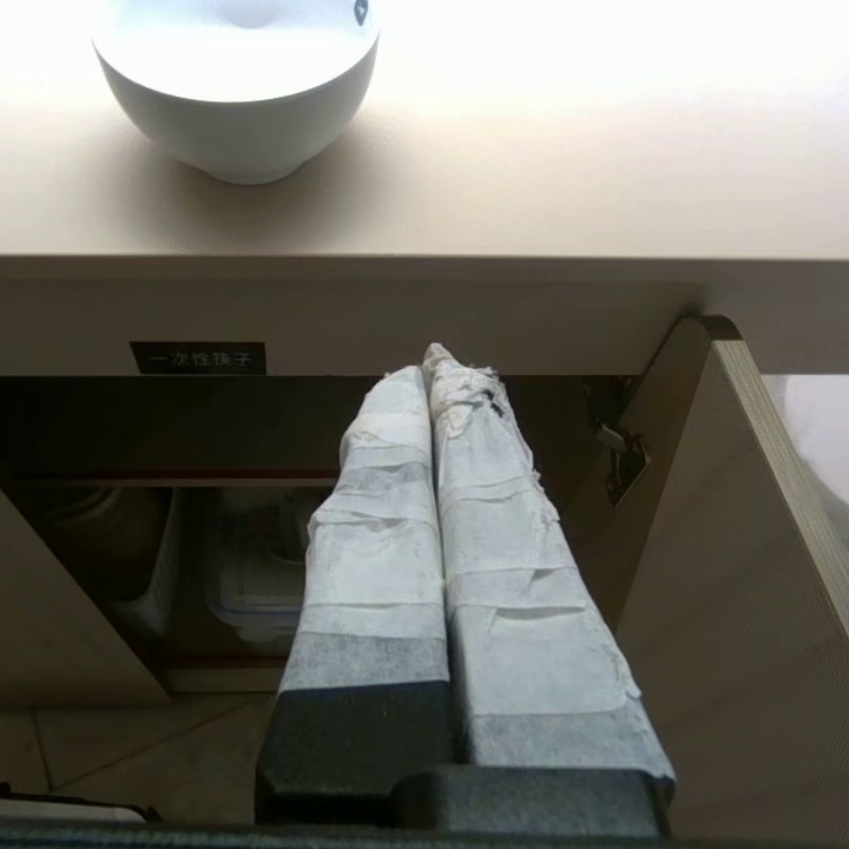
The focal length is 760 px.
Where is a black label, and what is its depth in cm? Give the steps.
Position in the image: (197, 357)
Edge pixels: (134, 358), (265, 359)
Apparent size = √((265 - 134)² + (359 - 358)²) = 131 px
Actual size ≈ 7.0 cm
Depth = focal length · actual size / apparent size = 760 · 7.0 / 131 = 40.6 cm
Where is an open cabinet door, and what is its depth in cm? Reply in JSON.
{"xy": [777, 588], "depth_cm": 33.4}
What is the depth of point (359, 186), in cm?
34.5
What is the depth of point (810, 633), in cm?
31.5
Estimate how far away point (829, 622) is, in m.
0.303
